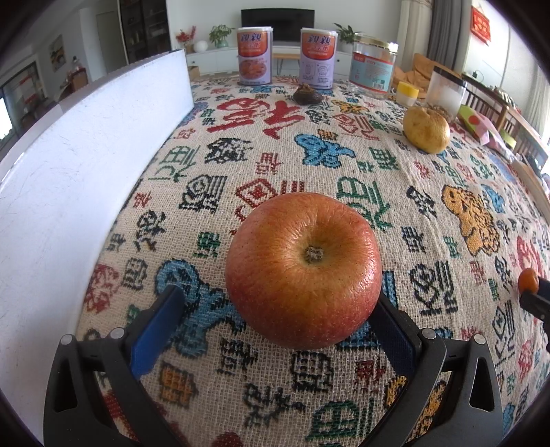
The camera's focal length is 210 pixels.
**checking depth order, pixel column 307, row 139 or pixel column 290, row 396 nearer the camera? Answer in a sentence.**
Checking pixel column 307, row 139 against pixel column 290, row 396, the one with less depth is pixel column 290, row 396.

**How far away does pixel column 230, row 263 sit from the point where this was shot? Answer in a sentence.**
Seen from the camera, pixel column 230, row 263 lies at a depth of 0.080 meters.

**Can you tell how far pixel column 209, row 401 is from the camera? Use a full sentence.**
The distance from the camera to pixel column 209, row 401 comes out to 0.076 meters.

**More than 0.03 meters between the camera and pixel column 284, row 337? Yes or no?**
yes

**What's the z-distance of pixel column 373, row 261 from the camera? Answer in a sentence.**
Seen from the camera, pixel column 373, row 261 lies at a depth of 0.075 meters.

**Find the depth of pixel column 100, row 266. Tell me briefly.**
The depth at pixel column 100, row 266 is 0.118 meters.

